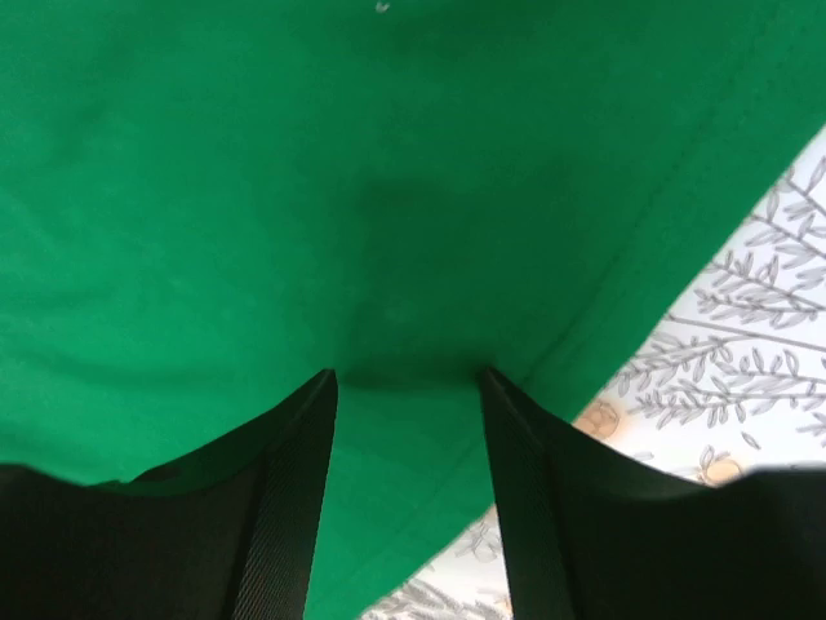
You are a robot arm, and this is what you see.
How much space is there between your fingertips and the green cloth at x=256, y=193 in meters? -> 0.067 m.
